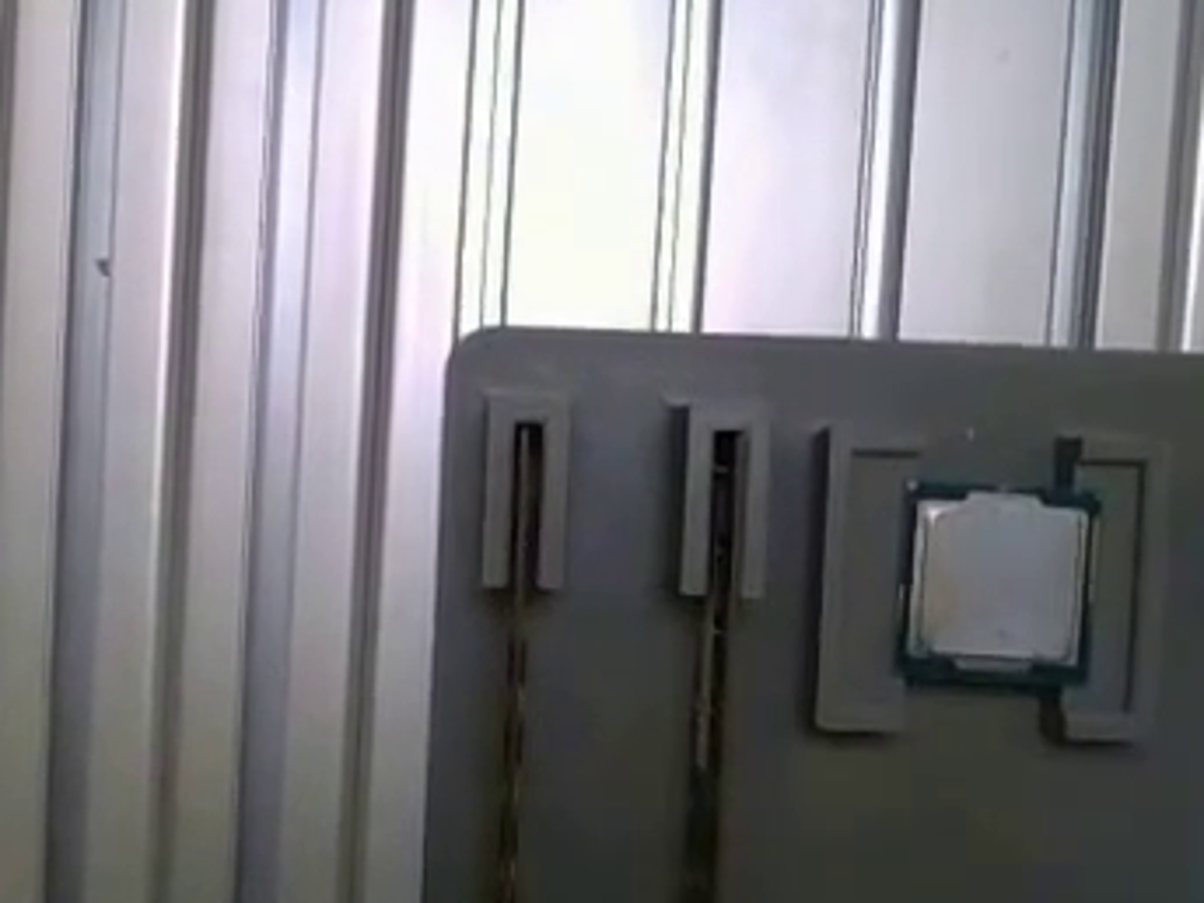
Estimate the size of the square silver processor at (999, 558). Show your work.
Physical size ≈ 3.3 cm
Edge pixels: (993, 668), (1004, 493)
Size in the image = √((1004 − 993)² + (668 − 493)²) = 175 px
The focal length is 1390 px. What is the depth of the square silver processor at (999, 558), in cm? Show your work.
Distance = focal length × physical size / size in the image = 1390 × 3.3 / 175 = 26.2 cm
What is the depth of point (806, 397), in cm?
26.7
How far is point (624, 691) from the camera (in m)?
0.271
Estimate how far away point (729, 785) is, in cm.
27.2
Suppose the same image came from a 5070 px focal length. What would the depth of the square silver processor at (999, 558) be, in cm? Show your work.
Distance = focal length × physical size / size in the image = 5070 × 3.3 / 175 = 95.6 cm
